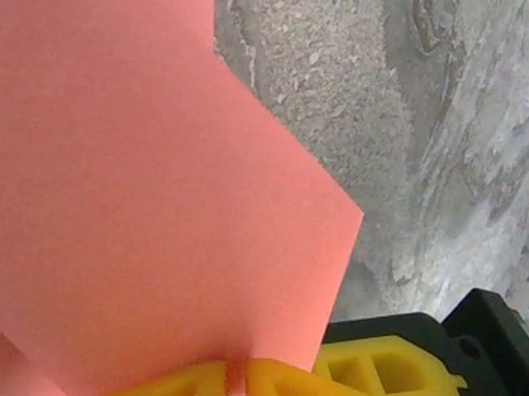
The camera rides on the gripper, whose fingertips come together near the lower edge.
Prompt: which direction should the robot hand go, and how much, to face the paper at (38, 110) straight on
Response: 1.0 inches to the left, 1.9 inches up

